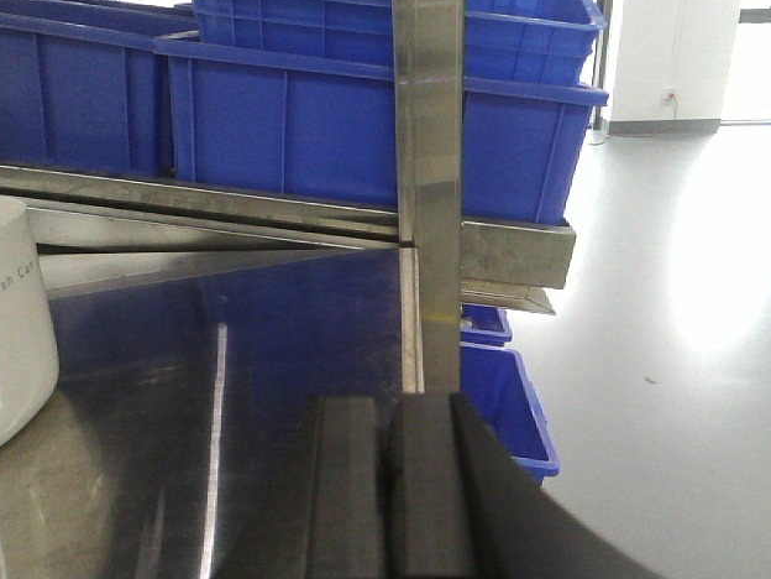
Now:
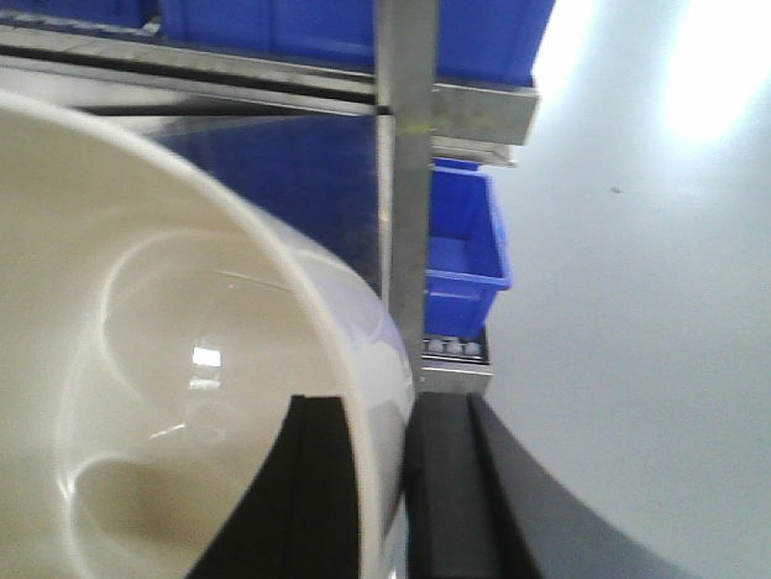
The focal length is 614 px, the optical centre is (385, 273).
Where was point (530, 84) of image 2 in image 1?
[564, 224]
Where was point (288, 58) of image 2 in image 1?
[305, 198]
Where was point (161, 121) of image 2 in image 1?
[167, 257]
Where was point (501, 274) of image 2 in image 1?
[545, 456]
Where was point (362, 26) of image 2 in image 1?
[383, 165]
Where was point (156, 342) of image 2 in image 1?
out of view
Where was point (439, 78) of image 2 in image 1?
[465, 216]
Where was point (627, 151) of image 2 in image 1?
[655, 341]
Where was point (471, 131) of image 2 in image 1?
[502, 273]
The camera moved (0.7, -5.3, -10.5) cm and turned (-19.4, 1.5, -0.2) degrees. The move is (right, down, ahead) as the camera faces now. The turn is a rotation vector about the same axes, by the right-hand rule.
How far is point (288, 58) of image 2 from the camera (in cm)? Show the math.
In image 1: (305, 198)
Lens distortion: small
With the camera's turn undone = (305, 198) rotated by (19.4, -1.5, 0.2) degrees = (280, -33)
Shift in y = -33 - 58 = -91 px
Pixels from centre = -33 - 273 = -306 px
Depth = (focal length * move down - pixels from centre * move ahead) / shift = (614 * (-5.3) - (-306) * (-10.5)) / (-91) = (-3254.2 - 3213) / (-91) = -6467.2 / (-91) = 71.1 cm
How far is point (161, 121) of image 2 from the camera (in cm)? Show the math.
In image 1: (167, 257)
Lens distortion: small
With the camera's turn undone = (167, 257) rotated by (19.4, -1.5, 0.2) degrees = (133, 36)
Shift in y = 36 - 121 = -85 px
Pixels from centre = 36 - 273 = -237 px
Depth = (focal length * move down - pixels from centre * move ahead) / shift = (614 * (-5.3) - (-237) * (-10.5)) / (-85) = (-3254.2 - 2488.5) / (-85) = -5742.7 / (-85) = 67.6 cm
